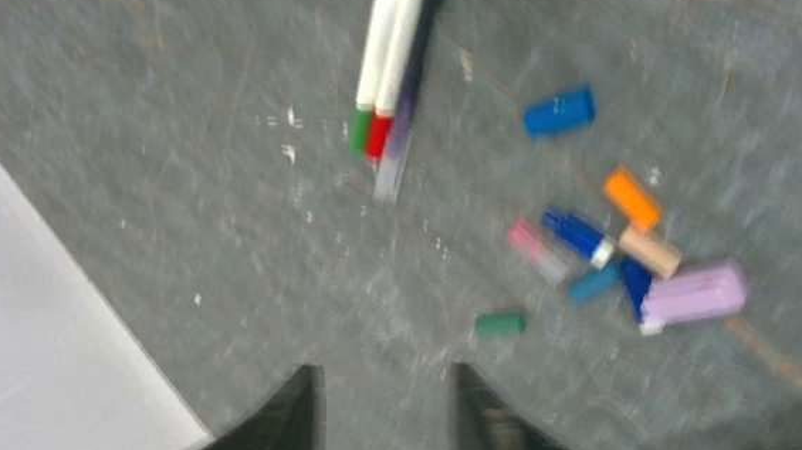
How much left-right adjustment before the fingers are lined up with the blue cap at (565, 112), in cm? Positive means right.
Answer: +8
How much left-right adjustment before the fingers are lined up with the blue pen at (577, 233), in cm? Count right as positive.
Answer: +10
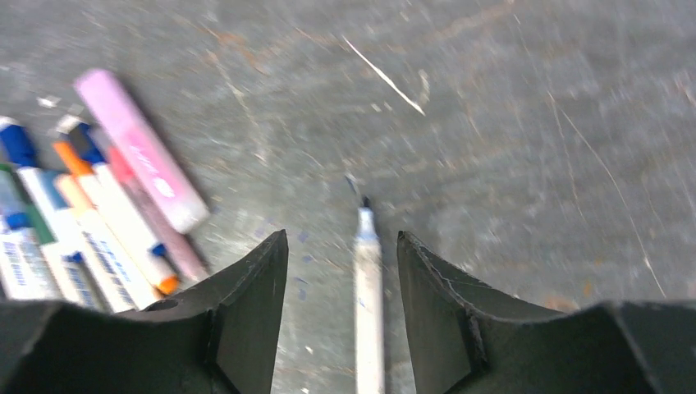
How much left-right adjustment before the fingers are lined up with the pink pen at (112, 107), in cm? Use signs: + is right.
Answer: -14
